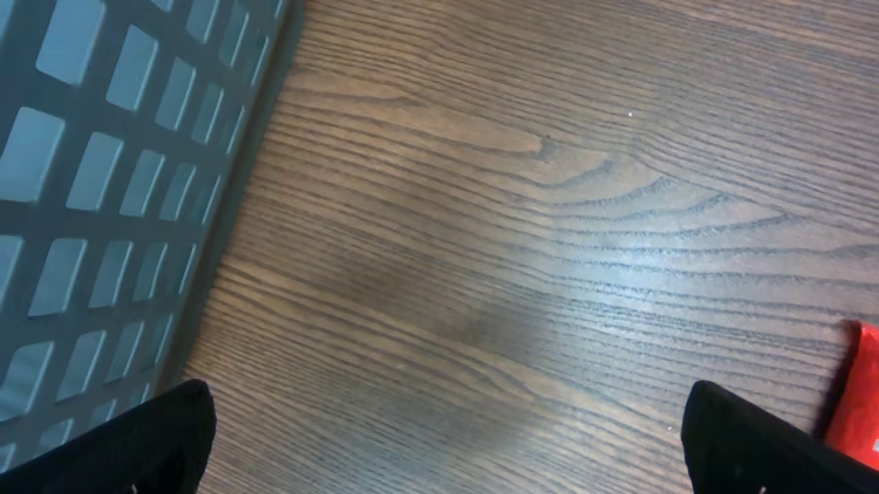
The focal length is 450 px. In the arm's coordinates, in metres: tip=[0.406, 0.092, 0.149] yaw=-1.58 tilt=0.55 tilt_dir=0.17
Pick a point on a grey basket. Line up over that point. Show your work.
Grey basket: at (142, 77)
Where the gripper would land: (469, 331)
Offset right in the picture ≈ -0.107 m
Offset up in the picture ≈ 0.095 m
Picture right, in the arm's axes = (cos(yaw), sin(yaw)) = (cos(-1.58), sin(-1.58)) = (-0.009, -1.000)
Picture up, in the arm's axes = (-sin(yaw), cos(yaw)) = (1.000, -0.009)
Move = offset right * picture right + offset up * picture up = -0.107 * (-0.009, -1.000) + 0.095 * (1.000, -0.009) = (0.096, 0.106) m
New position = tip + move = (0.406, 0.092) + (0.096, 0.106) = (0.502, 0.198) m
Distance to move = sqrt(0.096^2 + 0.106^2) = 0.143 m
Lined up to begin with (within 0.02 m)? 0.143 >= 0.02, so no
